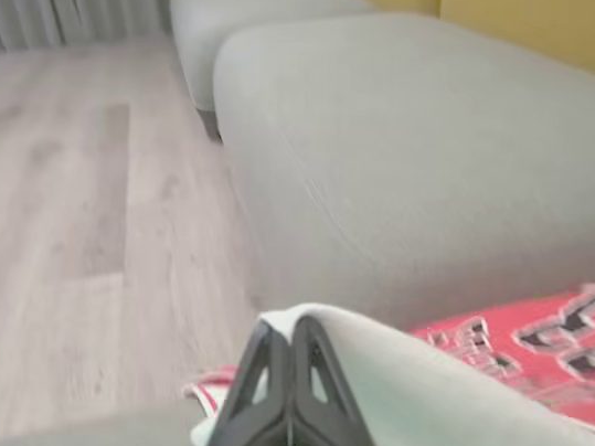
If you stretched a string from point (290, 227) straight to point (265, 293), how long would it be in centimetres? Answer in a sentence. The real-world distance between point (290, 227) and point (265, 293) is approximately 37.9 cm.
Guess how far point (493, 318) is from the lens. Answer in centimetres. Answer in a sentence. The camera is separated from point (493, 318) by 35.9 cm.
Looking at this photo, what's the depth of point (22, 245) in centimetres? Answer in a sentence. Along the camera's viewing axis, point (22, 245) is 119.1 cm out.
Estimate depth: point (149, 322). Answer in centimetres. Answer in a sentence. Point (149, 322) sits 93.1 cm from the camera.
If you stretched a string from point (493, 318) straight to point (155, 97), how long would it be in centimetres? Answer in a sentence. The straight-line distance between point (493, 318) and point (155, 97) is 197.9 cm.
